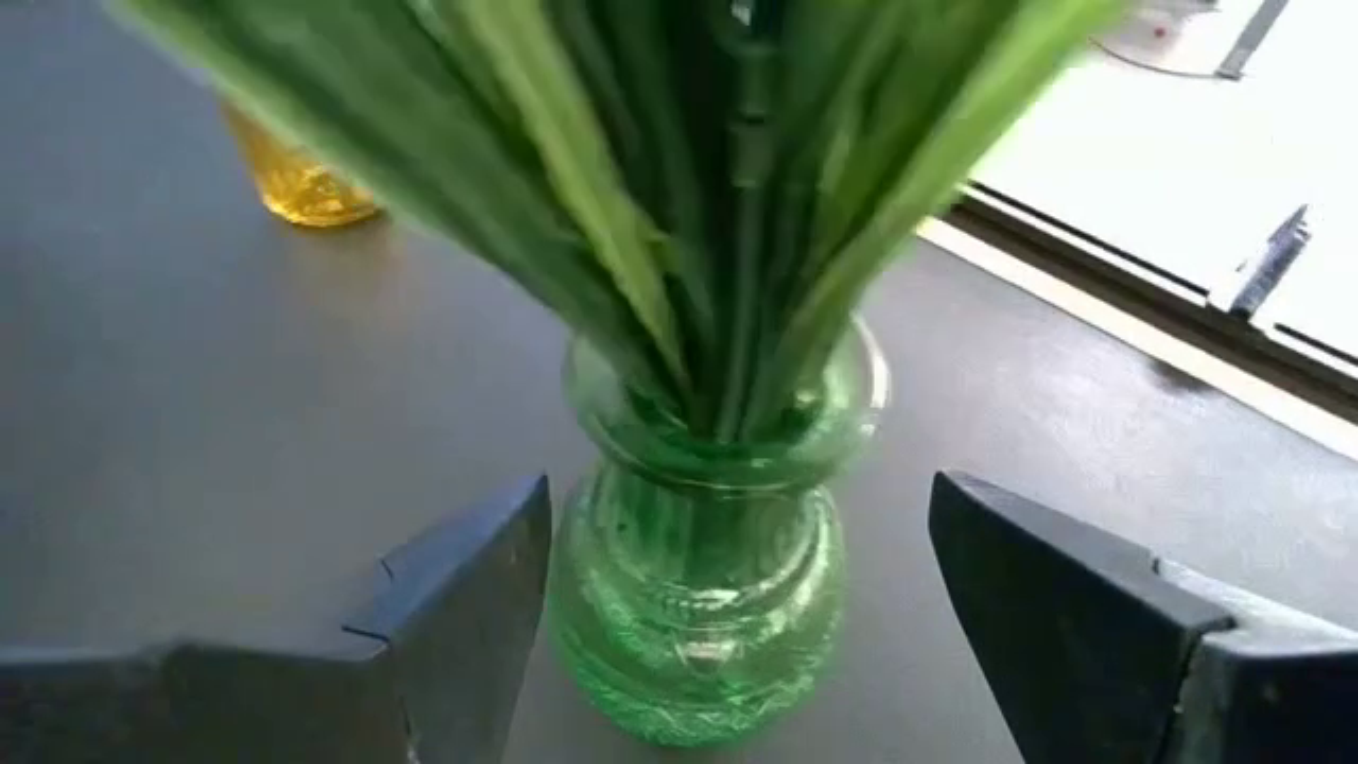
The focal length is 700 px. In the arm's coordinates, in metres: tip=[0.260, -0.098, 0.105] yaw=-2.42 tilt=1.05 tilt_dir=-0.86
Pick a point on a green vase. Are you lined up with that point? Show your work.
Green vase: at (711, 574)
Spot straight below the gripper: (759, 500)
Offset right in the picture: about -0.006 m
Offset up in the picture: about 0.000 m
Picture right, in the arm's axes = (cos(yaw), sin(yaw)) = (cos(-2.42), sin(-2.42)) = (-0.751, -0.661)
Picture up, in the arm's axes = (-sin(yaw), cos(yaw)) = (0.661, -0.751)
Move = offset right * picture right + offset up * picture up = -0.006 * (-0.751, -0.661) + 0.000 * (0.661, -0.751) = (0.005, 0.004) m
New position = tip + move = (0.260, -0.098) + (0.005, 0.004) = (0.265, -0.094) m
Distance to move = sqrt(0.005^2 + 0.004^2) = 0.006 m
Lined up (within 0.02 m)? 0.006 < 0.02, so yes
